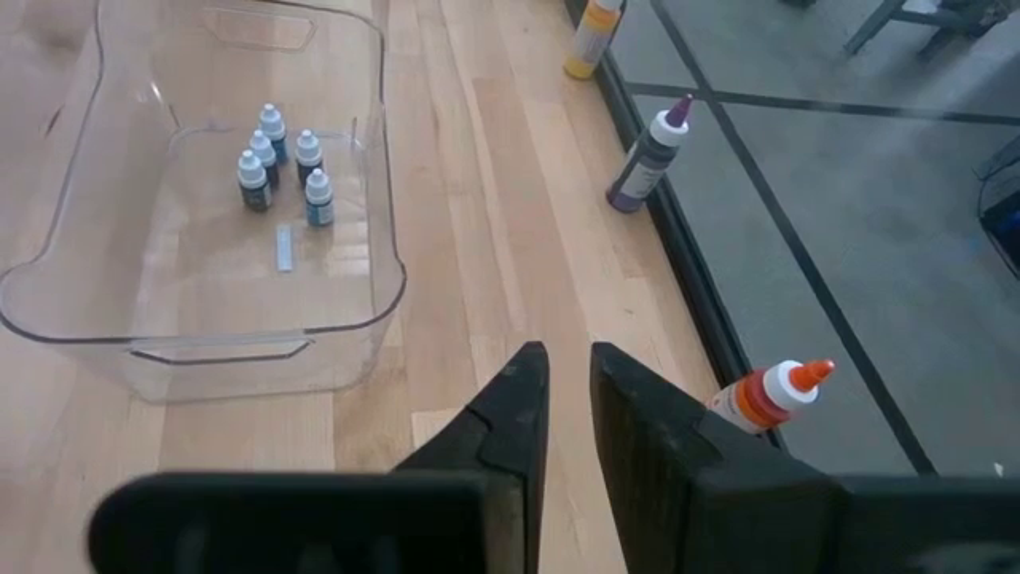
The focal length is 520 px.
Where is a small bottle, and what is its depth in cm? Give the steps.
Location: (252, 180)
Edges: (244, 150), (261, 210)
Size in pixels = sqrt((261 - 244)**2 + (210 - 150)**2) = 62 px
True size ~ 4.5 cm
Distance from the camera = focal length * true size / size in pixels = 520 * 4.5 / 62 = 37.7 cm
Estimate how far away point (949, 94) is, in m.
2.768
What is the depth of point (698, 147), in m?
1.972
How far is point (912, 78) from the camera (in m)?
2.772
